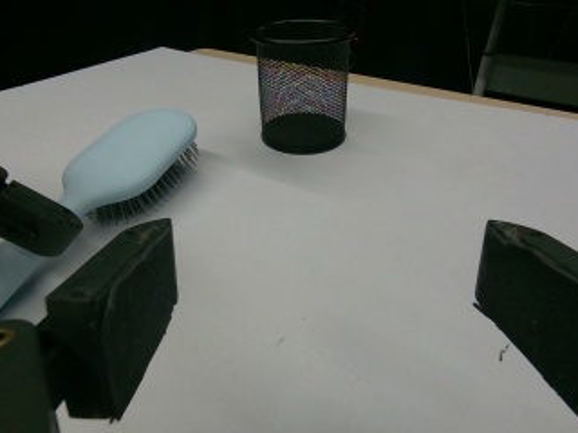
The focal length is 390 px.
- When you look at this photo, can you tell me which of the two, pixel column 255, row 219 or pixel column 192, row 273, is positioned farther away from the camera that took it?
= pixel column 255, row 219
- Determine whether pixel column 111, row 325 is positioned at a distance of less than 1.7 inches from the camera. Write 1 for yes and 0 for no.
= 0
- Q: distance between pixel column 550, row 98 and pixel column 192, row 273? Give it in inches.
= 66.5
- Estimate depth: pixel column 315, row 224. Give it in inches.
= 10.9
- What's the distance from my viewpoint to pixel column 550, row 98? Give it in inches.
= 58.0
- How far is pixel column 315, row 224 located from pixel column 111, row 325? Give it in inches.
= 8.5
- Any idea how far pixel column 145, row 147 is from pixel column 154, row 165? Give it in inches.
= 0.9
